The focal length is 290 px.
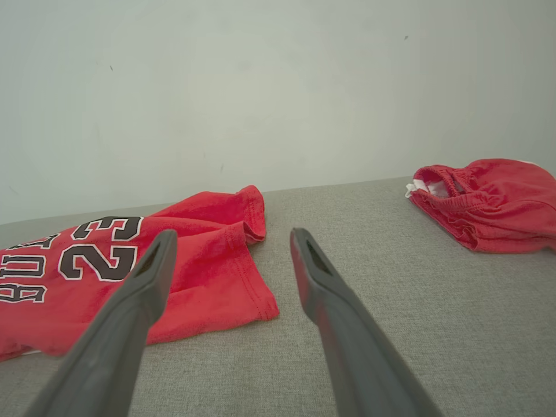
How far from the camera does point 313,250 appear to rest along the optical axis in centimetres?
10.1

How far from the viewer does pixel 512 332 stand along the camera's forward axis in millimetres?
210

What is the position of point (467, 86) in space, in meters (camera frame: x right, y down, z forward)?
(0.365, -0.235, 0.602)

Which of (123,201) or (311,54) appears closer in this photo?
(311,54)

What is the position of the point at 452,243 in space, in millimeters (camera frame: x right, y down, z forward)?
(175, 36, 304)

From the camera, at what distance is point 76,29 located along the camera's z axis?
539mm

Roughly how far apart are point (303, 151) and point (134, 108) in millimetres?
383

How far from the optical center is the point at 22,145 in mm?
628

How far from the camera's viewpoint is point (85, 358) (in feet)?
0.177

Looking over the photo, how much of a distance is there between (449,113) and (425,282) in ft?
1.612

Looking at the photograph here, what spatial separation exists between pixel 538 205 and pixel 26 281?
1.706 feet

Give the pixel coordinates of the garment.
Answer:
(116, 278)

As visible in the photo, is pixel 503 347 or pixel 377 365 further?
pixel 503 347

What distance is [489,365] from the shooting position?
0.625ft

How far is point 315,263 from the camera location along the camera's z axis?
0.097 meters

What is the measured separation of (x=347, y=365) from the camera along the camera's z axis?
0.063 m

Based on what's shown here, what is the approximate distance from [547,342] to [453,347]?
6.4 centimetres
